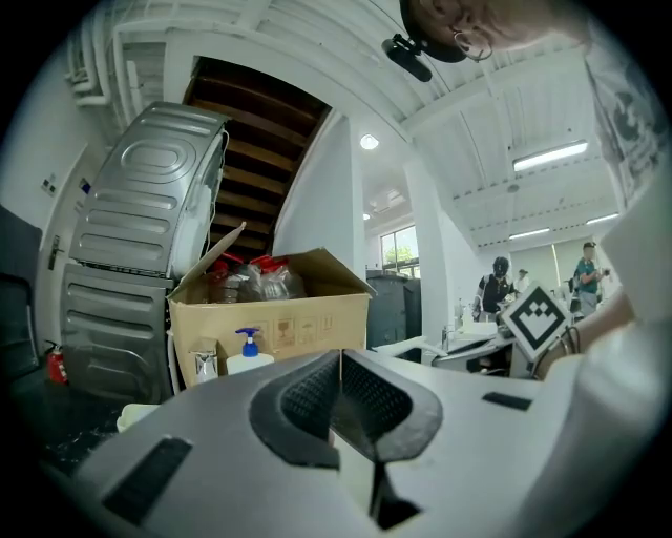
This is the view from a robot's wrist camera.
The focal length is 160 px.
Question: Please tell me the depth of the staircase at (x=263, y=136) as seen from the camera.
Answer: approximately 1.148 m

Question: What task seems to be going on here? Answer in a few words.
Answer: Unclear; the gripper is empty

Question: Estimate the distance between the camera and point (x=202, y=289).
Answer: approximately 0.547 m

Question: Distance from camera to point (x=278, y=273) minus distance to point (x=253, y=305): what is it?
Answer: approximately 0.292 m

Question: Looking at this photo, what's the depth of point (x=423, y=228)?
Answer: approximately 1.369 m

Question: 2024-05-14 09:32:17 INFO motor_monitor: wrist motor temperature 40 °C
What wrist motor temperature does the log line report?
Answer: The log line reports a wrist motor temperature of 40 °C.

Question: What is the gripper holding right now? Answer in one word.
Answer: Nothing

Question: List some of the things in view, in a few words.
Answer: Cardboard box, pump bottle, fire extinguisher, stairs, people

